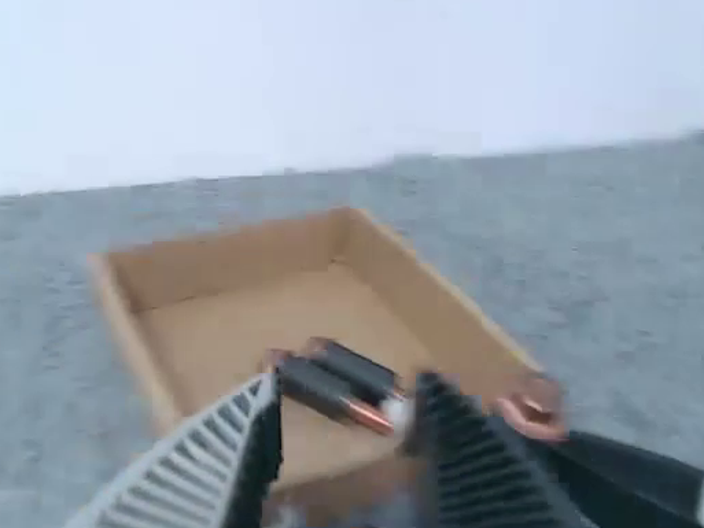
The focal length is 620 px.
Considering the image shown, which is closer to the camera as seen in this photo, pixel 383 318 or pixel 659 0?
pixel 383 318

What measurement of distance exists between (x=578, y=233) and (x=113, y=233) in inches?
12.42

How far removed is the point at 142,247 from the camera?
313mm

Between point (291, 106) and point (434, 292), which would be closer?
point (434, 292)

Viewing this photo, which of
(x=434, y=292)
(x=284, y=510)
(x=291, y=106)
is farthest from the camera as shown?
(x=291, y=106)

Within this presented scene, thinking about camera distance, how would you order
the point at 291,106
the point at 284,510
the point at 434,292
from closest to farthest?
the point at 284,510 → the point at 434,292 → the point at 291,106

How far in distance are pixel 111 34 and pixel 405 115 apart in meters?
0.232

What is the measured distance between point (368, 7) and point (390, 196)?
0.438 feet

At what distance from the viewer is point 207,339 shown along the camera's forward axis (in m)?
0.319

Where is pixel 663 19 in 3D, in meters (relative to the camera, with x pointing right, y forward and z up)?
(0.283, 0.575, 0.221)

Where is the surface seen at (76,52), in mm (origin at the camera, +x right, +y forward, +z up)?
(-169, 386, 129)

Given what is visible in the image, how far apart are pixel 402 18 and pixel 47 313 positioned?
0.319m

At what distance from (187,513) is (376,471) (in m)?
0.159

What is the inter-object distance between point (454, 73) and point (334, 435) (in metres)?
0.346

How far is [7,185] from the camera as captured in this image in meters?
0.415

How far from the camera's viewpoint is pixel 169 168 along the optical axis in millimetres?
455

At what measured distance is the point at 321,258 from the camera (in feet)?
1.231

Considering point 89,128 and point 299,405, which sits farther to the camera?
point 89,128

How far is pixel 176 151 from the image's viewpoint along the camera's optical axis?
450 mm

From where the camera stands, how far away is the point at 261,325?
0.331 meters

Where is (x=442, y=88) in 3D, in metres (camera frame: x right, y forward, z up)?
(0.075, 0.517, 0.144)

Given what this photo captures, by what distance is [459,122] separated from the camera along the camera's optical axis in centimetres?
54.6

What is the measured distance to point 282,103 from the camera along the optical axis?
1.522 feet
